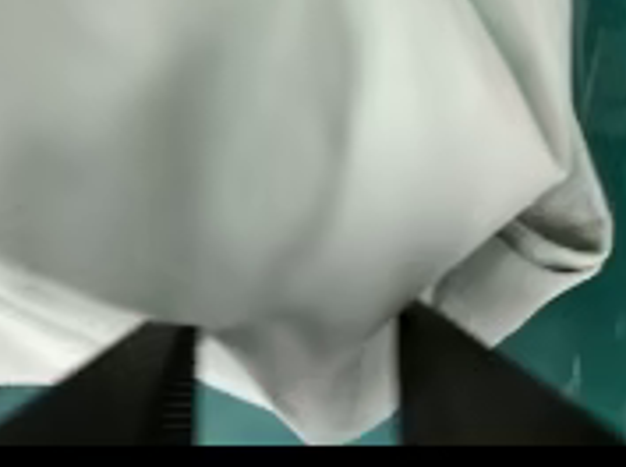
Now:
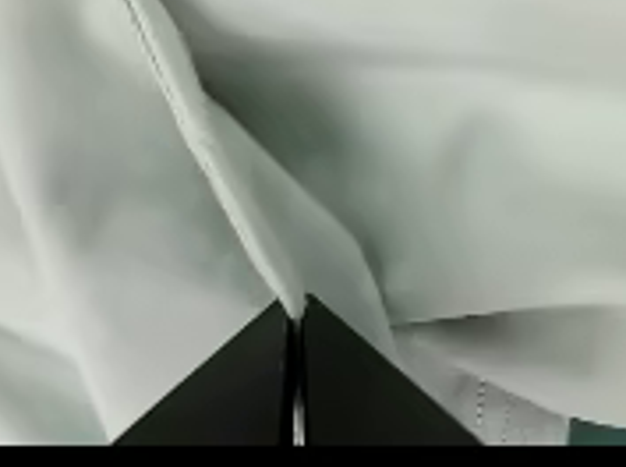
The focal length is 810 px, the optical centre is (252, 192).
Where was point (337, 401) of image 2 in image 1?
on the gripper
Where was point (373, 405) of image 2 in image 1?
on the gripper
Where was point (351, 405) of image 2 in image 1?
on the gripper
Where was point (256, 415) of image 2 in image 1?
on the gripper
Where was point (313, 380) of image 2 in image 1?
on the gripper
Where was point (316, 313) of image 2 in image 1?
on the gripper
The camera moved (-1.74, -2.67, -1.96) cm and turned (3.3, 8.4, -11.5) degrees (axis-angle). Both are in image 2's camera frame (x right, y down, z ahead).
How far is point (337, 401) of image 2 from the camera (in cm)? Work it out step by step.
In image 1: it moves with the camera, so can't triangulate
Depth by eye ≈ 11.6 cm
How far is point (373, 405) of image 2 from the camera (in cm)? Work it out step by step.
In image 1: it moves with the camera, so can't triangulate
Depth by eye ≈ 11.4 cm
